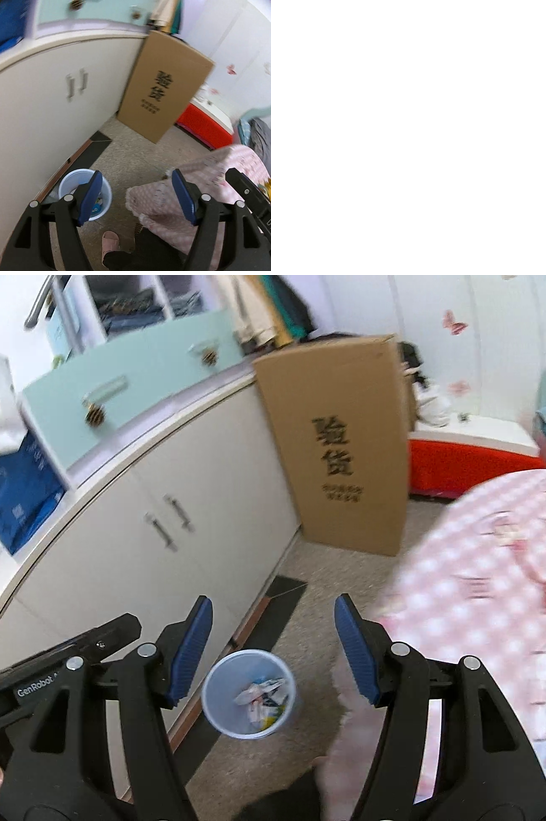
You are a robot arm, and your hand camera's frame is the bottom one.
3D distance between the pale blue waste bin seen at (226, 675) and the tall cardboard box seen at (339, 451) = 77 cm.
the tall cardboard box seen at (339, 451) depth = 78 cm.
real distance the spot at (423, 420) to the pink chequered cloth seen at (482, 590) = 113 cm.
less depth (the pale blue waste bin seen at (226, 675) vs the spot at (311, 564)) = The pale blue waste bin seen at (226, 675).
distance the spot at (311, 564) to the spot at (121, 453) = 86 cm.
which nearer the spot at (78, 380) or the pink chequered cloth seen at (482, 590) = The pink chequered cloth seen at (482, 590).
distance from the spot at (395, 622) to the spot at (204, 332) = 91 cm.
